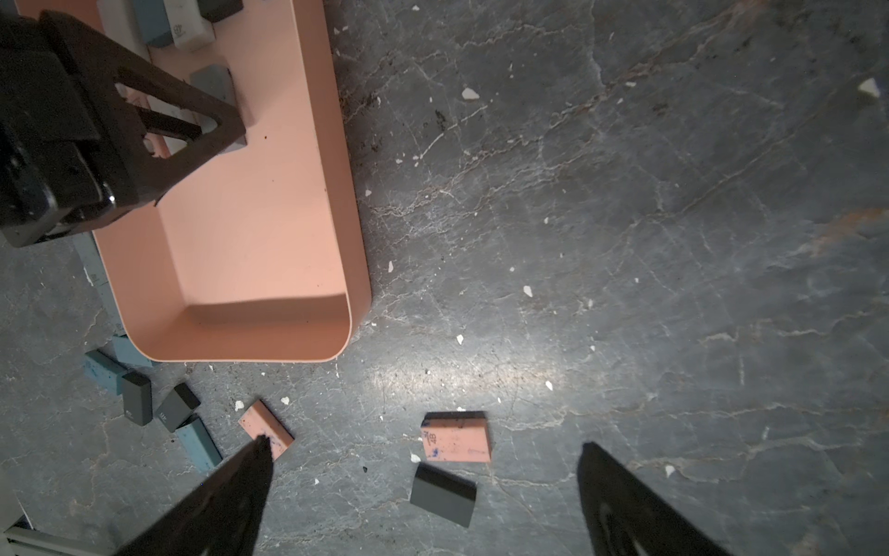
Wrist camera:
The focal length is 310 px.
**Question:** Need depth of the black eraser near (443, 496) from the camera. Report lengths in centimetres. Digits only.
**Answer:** 22.1

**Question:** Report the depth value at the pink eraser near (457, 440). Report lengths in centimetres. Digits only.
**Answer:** 20.7

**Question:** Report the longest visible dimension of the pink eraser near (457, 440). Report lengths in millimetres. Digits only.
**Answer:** 46

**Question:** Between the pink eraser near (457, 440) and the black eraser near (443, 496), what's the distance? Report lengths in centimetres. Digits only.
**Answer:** 4.7

